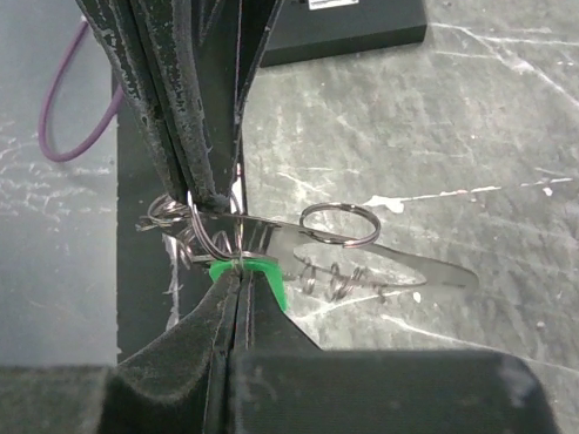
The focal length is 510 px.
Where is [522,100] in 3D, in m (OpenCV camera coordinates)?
(0.205, -0.104, 0.461)

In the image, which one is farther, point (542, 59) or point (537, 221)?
point (542, 59)

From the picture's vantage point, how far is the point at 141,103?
10.7 centimetres

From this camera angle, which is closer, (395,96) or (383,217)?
(383,217)

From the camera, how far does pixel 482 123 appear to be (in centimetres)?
45.8

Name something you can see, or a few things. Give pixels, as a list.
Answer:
- small key (266, 273)

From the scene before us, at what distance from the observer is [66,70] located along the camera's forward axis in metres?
0.52

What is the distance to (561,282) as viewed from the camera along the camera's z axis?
0.41m

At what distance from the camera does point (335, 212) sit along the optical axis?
44.7 centimetres

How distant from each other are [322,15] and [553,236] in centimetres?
28.2

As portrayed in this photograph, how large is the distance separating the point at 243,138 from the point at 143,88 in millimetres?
376

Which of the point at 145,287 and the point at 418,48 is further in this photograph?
the point at 418,48

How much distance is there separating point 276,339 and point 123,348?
1.222 ft

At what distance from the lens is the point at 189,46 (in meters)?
0.10

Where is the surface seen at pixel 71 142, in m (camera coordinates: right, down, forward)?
(-0.217, -0.074, 0.493)

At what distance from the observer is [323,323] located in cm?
42.0

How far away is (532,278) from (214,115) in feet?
1.22

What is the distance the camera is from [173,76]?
10.1 centimetres
